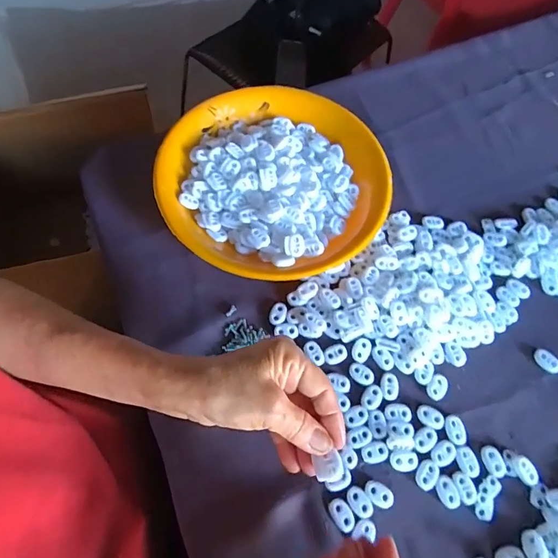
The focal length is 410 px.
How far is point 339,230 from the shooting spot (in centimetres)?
41.9

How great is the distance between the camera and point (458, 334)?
407 millimetres

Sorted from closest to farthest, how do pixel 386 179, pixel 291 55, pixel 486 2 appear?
pixel 386 179 → pixel 291 55 → pixel 486 2

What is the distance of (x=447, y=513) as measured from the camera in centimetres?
35.4

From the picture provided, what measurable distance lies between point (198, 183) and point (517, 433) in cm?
37.5

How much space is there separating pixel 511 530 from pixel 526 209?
315 mm

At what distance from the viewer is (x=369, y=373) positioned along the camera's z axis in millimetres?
389

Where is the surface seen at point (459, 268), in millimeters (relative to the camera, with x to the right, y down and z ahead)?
(181, -13, 428)

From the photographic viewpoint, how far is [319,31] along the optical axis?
2.539 feet

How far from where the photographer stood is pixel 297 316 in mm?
403

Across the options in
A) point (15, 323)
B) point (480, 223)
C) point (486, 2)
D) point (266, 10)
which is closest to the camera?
point (15, 323)

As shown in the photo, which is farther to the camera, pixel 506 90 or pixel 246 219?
pixel 506 90

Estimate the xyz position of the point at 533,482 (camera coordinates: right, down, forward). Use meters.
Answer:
(0.207, 0.164, 0.365)

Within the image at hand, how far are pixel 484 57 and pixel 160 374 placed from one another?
0.605 metres

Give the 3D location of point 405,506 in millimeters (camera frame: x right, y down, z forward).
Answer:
(100, 179, 353)

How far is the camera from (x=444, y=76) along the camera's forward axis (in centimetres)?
54.9

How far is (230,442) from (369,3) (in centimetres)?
82.3

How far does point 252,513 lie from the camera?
34.0 centimetres

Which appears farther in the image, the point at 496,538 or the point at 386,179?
the point at 386,179

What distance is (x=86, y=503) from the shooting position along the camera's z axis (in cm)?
29.9

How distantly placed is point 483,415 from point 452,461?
0.051 m

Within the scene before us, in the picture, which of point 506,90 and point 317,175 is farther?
point 506,90

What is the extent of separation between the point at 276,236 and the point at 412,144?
23.6cm
